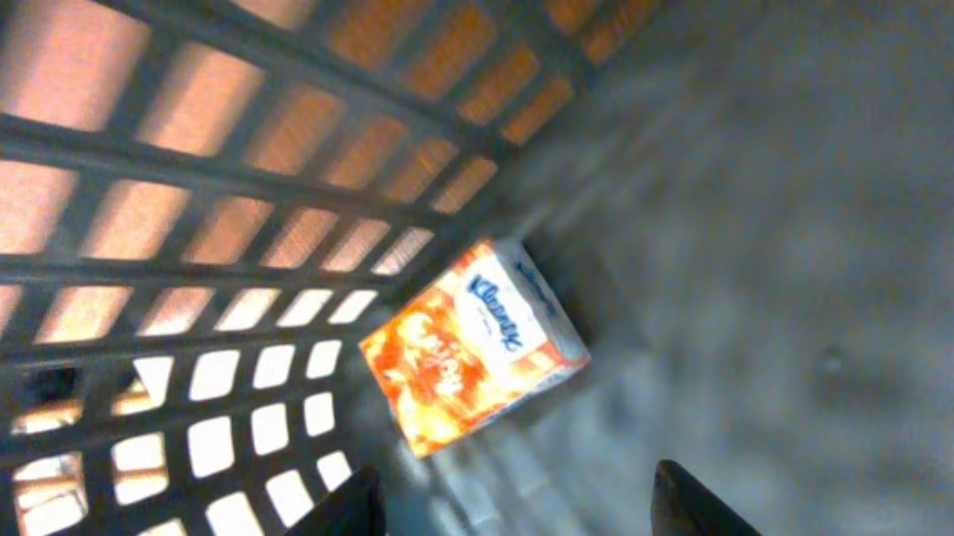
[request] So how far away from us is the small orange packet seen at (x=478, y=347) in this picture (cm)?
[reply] ~18.8 centimetres.
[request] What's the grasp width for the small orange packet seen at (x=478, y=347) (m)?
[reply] ~0.051 metres.
